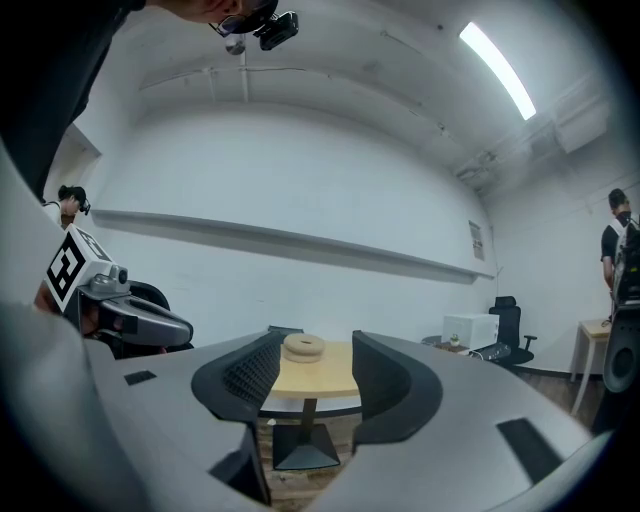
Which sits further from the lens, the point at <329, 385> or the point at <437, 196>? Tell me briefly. Looks like the point at <437, 196>.
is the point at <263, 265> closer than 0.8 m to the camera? no
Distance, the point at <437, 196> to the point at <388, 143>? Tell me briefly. Around 0.9 m, point to point.
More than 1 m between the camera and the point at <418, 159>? yes
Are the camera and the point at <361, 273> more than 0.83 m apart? yes
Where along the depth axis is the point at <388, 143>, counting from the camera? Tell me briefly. 1.5 m.
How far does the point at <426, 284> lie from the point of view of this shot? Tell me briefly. Roughly 1.4 m.
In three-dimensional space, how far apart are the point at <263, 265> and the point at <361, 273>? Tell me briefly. ~0.8 m
